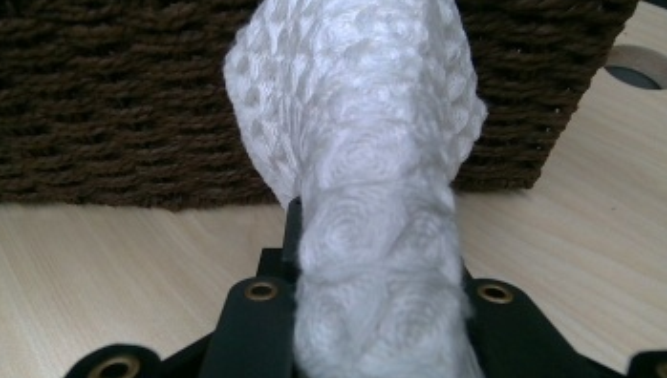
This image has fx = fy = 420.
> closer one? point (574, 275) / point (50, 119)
Point (50, 119).
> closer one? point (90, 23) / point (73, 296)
Point (90, 23).
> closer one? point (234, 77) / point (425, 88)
Point (425, 88).
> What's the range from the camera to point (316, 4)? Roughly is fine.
Around 4 in.
